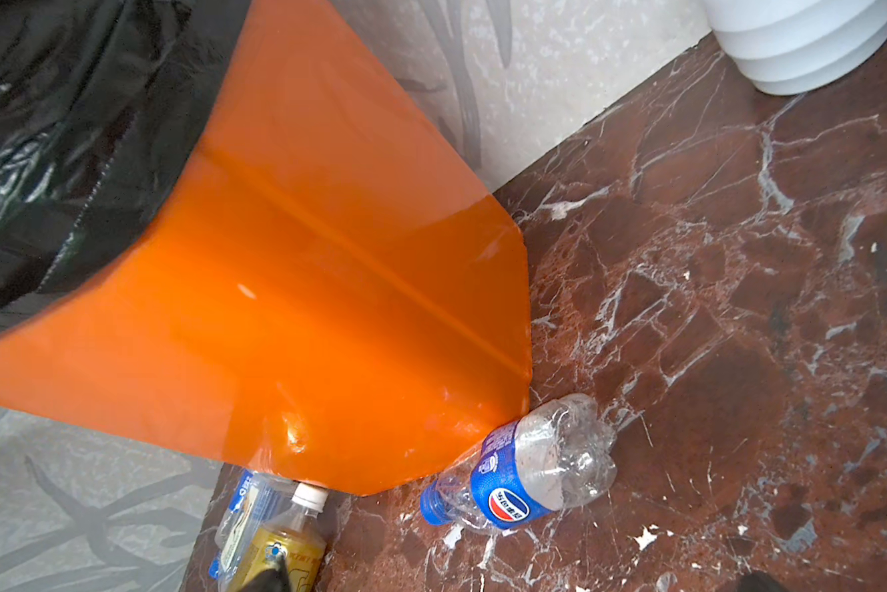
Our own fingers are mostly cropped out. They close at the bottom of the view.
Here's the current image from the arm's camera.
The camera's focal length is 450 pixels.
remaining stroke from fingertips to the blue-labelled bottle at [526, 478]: 14.5 cm
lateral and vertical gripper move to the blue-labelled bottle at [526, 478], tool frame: 1.5 cm right, 10.8 cm down
